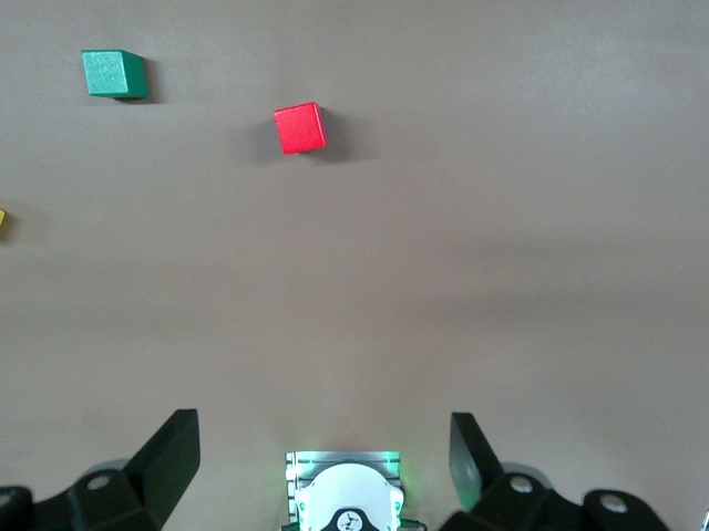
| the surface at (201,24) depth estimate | 0.532 m |
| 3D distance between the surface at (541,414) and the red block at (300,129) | 0.586 m |
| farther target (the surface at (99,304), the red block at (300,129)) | the surface at (99,304) |
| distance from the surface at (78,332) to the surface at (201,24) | 0.481 m |
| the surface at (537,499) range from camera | 0.100 m |
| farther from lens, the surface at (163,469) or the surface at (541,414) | the surface at (541,414) |
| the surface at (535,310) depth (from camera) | 0.652 m |
